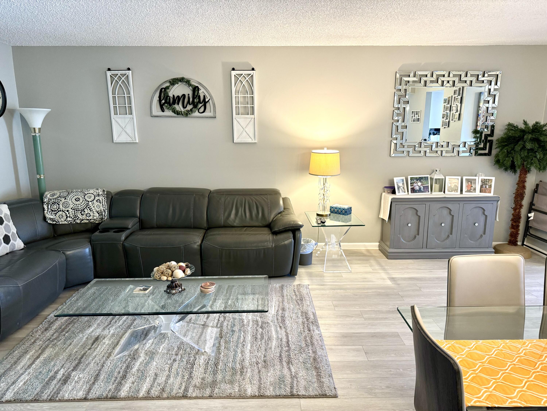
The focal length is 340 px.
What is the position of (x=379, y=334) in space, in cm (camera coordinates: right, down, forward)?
(80, 97, 261)

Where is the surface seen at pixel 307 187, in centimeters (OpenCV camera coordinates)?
(44, -23, 439)

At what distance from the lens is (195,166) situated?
168 inches

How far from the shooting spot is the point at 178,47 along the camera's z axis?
3.96 m

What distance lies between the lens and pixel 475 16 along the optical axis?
3018 mm

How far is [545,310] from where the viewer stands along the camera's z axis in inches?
67.1

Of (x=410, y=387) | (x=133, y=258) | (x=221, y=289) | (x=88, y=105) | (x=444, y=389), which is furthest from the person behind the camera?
(x=88, y=105)

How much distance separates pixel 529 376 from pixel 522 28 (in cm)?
351

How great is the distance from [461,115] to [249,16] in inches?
111

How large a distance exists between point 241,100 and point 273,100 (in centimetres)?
39

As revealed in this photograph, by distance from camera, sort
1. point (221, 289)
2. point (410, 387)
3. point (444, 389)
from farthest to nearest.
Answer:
point (221, 289)
point (410, 387)
point (444, 389)

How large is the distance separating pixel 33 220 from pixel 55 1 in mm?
2107

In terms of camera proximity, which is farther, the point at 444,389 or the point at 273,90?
the point at 273,90

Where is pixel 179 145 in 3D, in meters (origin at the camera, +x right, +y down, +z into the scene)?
(-1.15, -0.73, 4.21)

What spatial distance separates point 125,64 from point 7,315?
288 cm

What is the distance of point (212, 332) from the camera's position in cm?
259

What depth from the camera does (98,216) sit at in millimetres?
3805

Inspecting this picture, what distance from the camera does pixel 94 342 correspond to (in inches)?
97.2

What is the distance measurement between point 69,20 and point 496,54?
4591mm

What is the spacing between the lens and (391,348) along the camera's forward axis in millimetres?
2432

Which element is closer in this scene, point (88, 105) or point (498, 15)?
point (498, 15)

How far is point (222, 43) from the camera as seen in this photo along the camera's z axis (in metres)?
3.85

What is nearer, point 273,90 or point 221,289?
point 221,289
